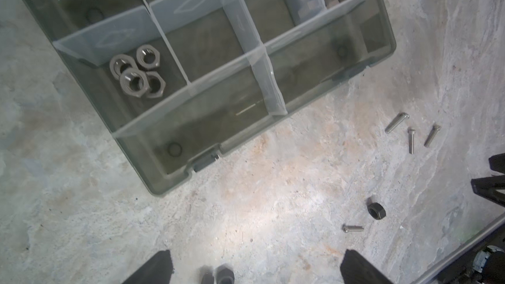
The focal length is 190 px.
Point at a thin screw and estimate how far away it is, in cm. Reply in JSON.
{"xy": [403, 116], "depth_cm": 29.0}
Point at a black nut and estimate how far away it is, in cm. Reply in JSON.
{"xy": [375, 209], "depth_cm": 28.3}
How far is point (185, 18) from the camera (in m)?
0.197
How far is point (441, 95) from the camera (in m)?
0.312
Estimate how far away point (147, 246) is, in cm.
22.6
